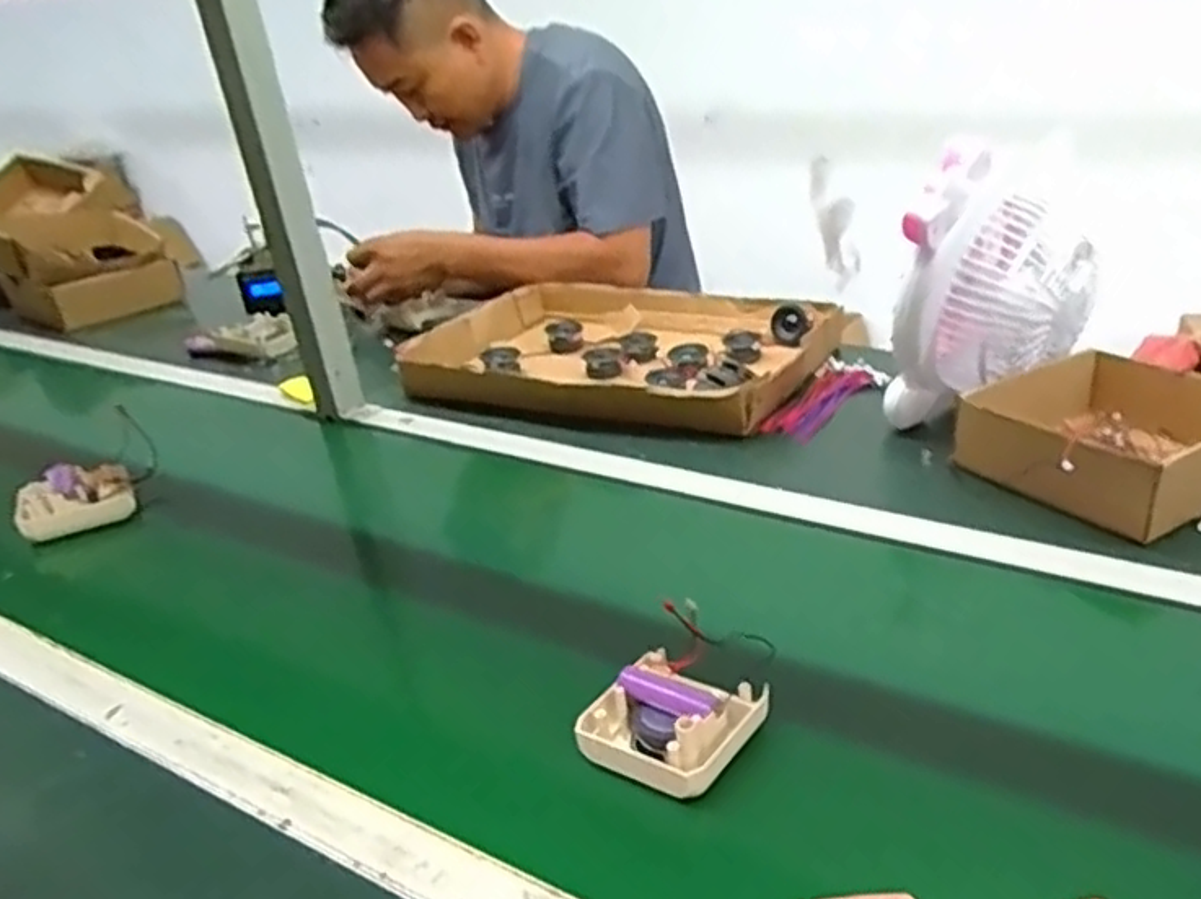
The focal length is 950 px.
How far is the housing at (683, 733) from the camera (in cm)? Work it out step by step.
Opposite edges: (601, 693), (740, 751)
True size ≈ 9.2 cm
Apparent size = √((740 − 601)² + (751 − 693)²) = 151 px
Distance from the camera = focal length × true size / apparent size = 950 × 9.2 / 151 = 57.9 cm
